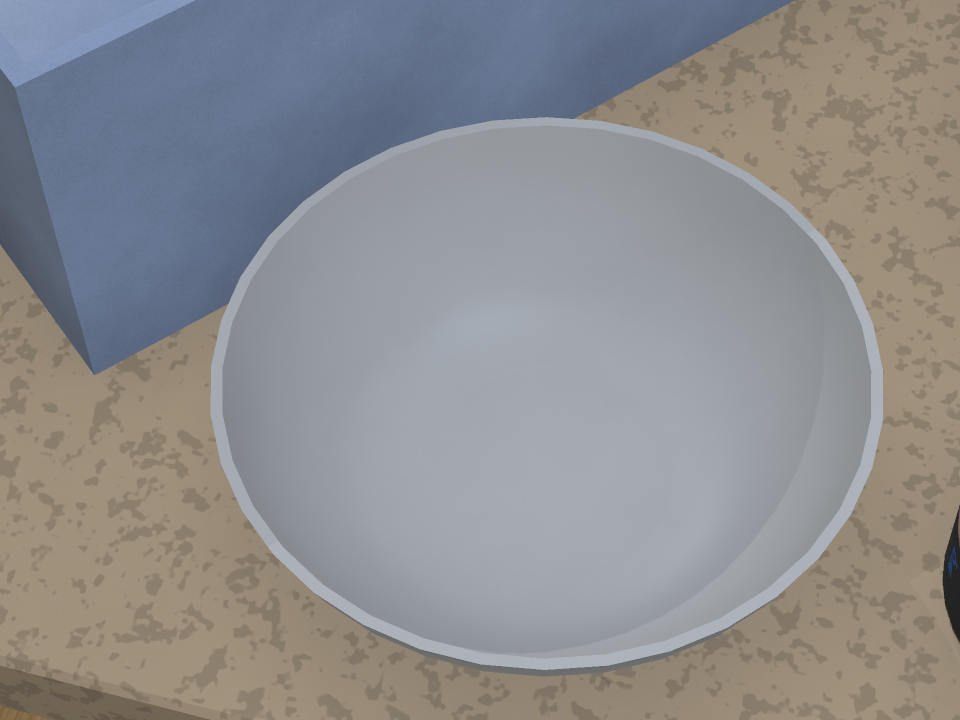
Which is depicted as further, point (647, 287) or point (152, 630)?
point (647, 287)

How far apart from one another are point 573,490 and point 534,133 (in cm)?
10.0

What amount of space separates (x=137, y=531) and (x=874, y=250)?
22.8cm

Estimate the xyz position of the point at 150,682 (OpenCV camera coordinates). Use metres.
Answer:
(-0.085, 0.083, 0.576)

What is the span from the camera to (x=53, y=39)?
0.705 m

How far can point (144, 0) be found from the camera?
28.11 inches

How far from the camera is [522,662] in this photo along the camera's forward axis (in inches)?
20.47

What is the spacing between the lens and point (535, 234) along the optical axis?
0.630 metres

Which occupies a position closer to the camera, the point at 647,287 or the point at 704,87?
the point at 647,287

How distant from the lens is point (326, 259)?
2.000 feet

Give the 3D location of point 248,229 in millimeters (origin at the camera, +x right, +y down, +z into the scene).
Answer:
(-65, -37, 628)

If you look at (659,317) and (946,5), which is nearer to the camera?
(659,317)

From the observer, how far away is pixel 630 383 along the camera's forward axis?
622mm

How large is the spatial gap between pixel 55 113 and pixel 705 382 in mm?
192

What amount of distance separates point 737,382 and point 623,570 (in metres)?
0.064

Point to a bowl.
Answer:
(546, 395)

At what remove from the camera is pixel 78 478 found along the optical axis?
612 millimetres

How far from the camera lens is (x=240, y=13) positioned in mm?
564
